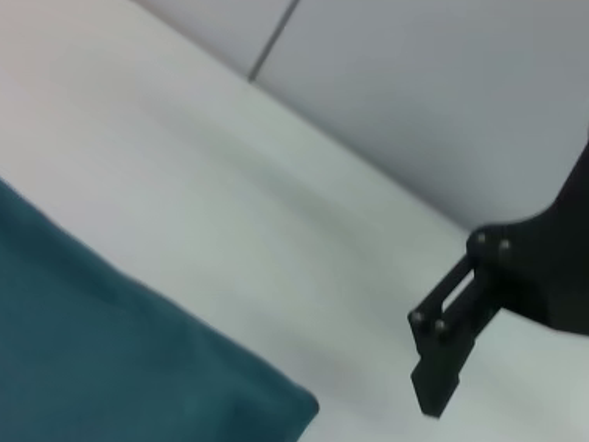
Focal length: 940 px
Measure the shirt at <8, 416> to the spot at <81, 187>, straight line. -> 19 centimeters
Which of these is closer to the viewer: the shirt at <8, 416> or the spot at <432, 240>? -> the shirt at <8, 416>
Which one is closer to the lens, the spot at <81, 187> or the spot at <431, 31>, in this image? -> the spot at <81, 187>
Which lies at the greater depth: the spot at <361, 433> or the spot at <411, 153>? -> the spot at <411, 153>
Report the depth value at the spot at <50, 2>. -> 69 centimeters
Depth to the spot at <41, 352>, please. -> 37 centimeters
